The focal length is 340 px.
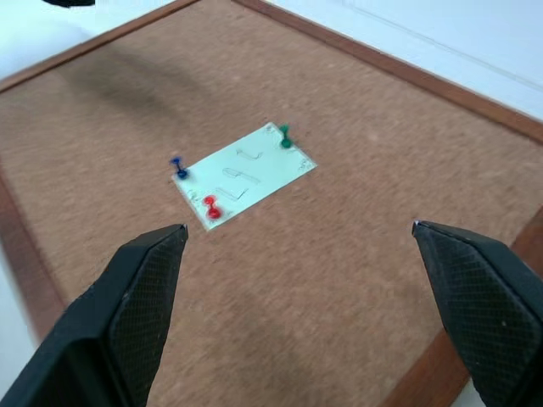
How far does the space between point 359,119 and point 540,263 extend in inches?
5.01

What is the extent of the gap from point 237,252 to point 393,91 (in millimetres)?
162

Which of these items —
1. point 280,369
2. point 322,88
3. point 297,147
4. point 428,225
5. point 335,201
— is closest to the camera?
point 428,225

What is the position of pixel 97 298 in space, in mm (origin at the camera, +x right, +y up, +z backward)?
(-32, -18, -64)

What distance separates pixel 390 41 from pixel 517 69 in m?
0.099

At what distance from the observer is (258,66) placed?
10.62 inches

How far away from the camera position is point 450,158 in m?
0.198

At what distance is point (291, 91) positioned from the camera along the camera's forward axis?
24.7cm

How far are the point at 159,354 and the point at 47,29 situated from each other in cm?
40.9

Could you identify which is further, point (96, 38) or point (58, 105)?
point (96, 38)

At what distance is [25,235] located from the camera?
194 millimetres

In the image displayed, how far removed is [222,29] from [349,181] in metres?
0.210

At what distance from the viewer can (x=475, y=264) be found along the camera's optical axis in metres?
0.073

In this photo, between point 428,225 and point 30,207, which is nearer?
point 428,225

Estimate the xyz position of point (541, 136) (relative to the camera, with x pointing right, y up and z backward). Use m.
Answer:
(0.166, 0.041, -0.201)

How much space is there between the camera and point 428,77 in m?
0.242

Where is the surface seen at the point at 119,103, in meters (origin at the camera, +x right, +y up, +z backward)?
(-0.115, 0.078, -0.258)

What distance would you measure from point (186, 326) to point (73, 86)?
0.237 meters

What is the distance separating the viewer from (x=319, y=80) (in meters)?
0.253

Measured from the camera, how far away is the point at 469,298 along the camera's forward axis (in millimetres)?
75

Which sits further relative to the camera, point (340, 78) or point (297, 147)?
point (340, 78)

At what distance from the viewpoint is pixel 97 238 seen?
0.187 metres

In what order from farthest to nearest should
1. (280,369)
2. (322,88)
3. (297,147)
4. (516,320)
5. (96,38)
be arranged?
(96,38), (322,88), (297,147), (280,369), (516,320)
